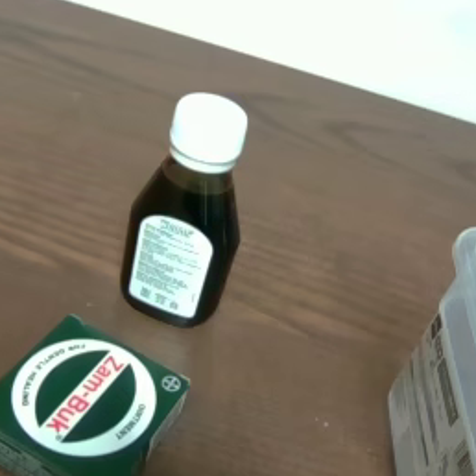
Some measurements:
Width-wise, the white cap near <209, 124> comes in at 2.9 centimetres.
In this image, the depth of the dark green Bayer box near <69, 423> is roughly 22.9 centimetres.
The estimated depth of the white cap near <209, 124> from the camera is 24.1 centimetres.
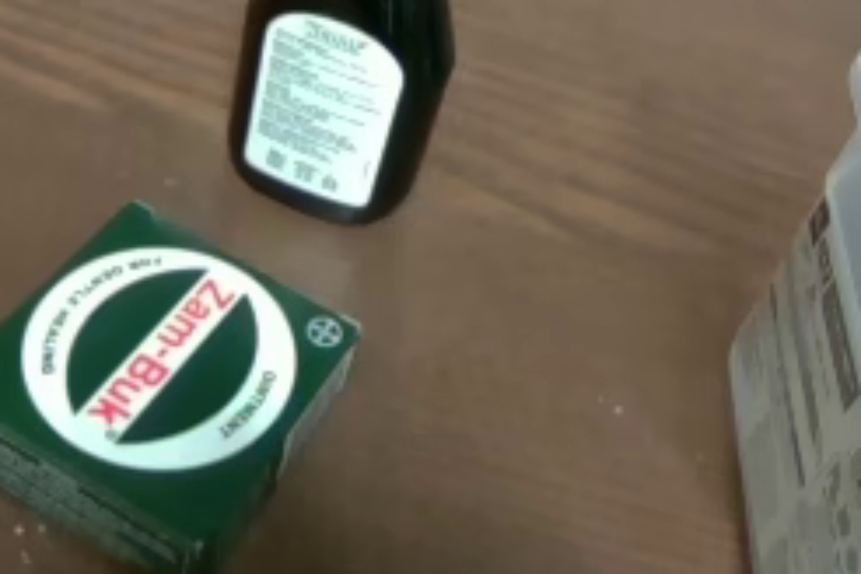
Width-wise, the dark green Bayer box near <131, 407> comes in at 6.3 centimetres.
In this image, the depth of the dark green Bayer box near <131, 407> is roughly 22.9 centimetres.
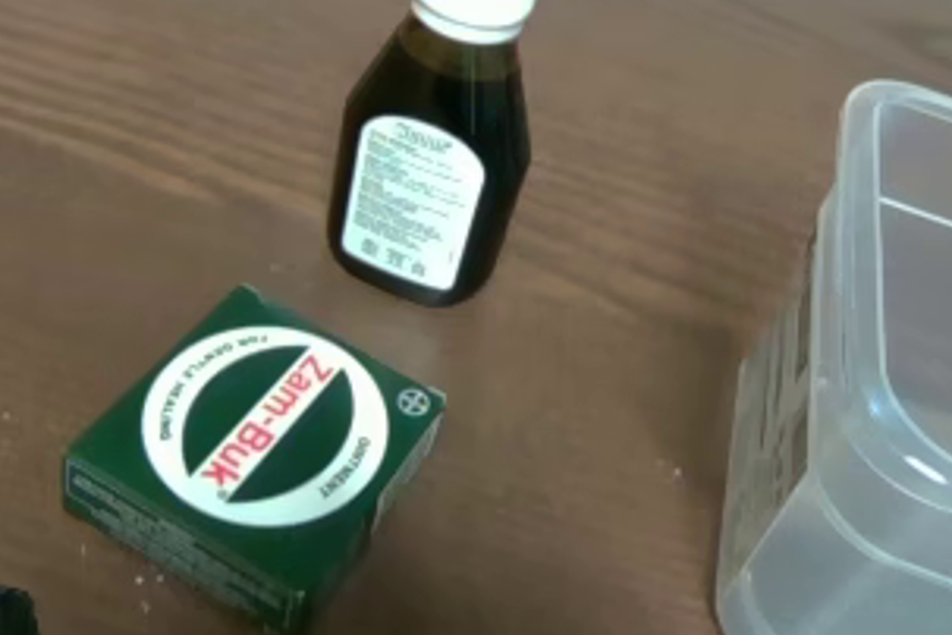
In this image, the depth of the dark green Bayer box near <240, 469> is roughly 22.9 centimetres.
